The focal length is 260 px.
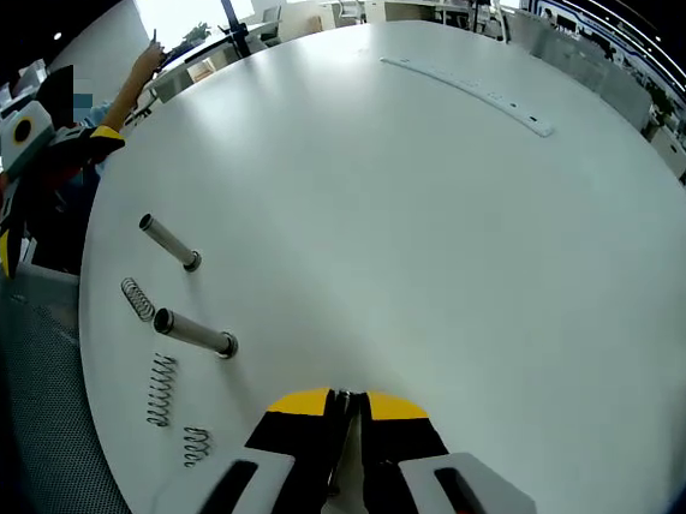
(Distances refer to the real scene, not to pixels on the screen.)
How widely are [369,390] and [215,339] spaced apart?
87 millimetres

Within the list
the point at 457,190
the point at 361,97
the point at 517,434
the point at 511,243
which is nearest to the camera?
the point at 517,434

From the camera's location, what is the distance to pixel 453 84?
274 mm

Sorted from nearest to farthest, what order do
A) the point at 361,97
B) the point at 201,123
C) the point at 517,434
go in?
the point at 517,434
the point at 361,97
the point at 201,123

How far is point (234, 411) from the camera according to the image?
120mm

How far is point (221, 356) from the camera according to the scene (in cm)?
13.7

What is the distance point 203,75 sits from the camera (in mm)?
2675

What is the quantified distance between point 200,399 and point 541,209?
0.936 feet

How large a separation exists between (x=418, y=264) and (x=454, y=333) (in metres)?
0.047

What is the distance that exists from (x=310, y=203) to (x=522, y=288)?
15.9 centimetres

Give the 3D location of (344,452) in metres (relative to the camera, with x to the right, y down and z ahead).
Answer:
(0.001, 0.095, 0.099)

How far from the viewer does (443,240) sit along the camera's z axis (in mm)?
157

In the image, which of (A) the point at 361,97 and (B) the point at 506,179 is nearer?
(B) the point at 506,179

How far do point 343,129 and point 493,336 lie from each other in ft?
0.727

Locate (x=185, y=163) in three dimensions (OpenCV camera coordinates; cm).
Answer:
(-19.1, -11.7, 25.4)

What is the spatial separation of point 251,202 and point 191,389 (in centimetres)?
14.9

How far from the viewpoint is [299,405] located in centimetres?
8.7

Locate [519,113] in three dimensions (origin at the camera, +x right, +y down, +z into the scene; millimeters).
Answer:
(226, -189, 232)

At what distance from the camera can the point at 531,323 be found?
121 millimetres

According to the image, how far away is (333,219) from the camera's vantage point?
176 mm

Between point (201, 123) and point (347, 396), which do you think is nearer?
point (347, 396)

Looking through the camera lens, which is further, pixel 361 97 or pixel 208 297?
pixel 361 97

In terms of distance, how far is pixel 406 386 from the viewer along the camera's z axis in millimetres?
118
